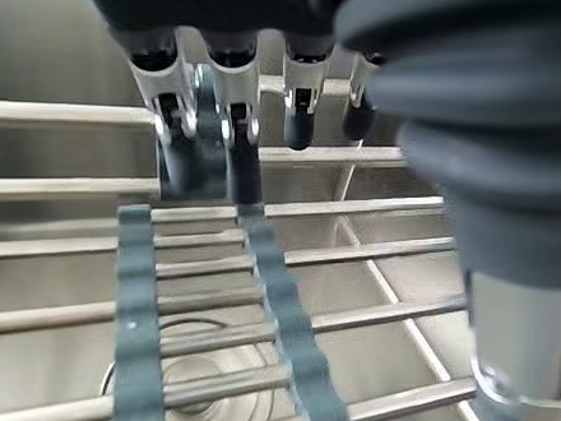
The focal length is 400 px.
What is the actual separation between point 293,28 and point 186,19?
2.4 cm

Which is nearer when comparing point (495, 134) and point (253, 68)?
point (495, 134)

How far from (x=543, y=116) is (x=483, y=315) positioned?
0.118ft

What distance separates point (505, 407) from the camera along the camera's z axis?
6.9 centimetres

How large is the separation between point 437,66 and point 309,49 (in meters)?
0.089

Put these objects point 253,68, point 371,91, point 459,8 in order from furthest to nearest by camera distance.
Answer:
point 253,68, point 371,91, point 459,8

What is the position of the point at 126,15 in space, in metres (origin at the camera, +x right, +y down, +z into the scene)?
(-0.033, -0.041, 0.087)

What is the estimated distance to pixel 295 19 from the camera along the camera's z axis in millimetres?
89

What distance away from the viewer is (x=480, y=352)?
0.069m

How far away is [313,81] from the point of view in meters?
0.150

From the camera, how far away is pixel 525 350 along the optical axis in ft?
0.203

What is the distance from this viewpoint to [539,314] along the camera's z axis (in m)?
0.058

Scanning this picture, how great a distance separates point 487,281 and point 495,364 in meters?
0.018

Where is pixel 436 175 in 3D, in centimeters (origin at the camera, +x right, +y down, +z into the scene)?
(2.4, -0.6, 6.0)

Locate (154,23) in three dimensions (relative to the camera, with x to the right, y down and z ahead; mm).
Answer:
(-27, -41, 88)

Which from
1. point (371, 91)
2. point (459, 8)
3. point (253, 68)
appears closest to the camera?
point (459, 8)

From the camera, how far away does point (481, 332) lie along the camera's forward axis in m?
0.067

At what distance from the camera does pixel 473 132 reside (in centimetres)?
5.3

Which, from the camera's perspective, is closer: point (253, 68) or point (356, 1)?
point (356, 1)

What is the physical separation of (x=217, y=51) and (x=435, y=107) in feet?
0.312

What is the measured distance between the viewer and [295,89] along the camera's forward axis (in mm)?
156

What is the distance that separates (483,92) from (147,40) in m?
0.086
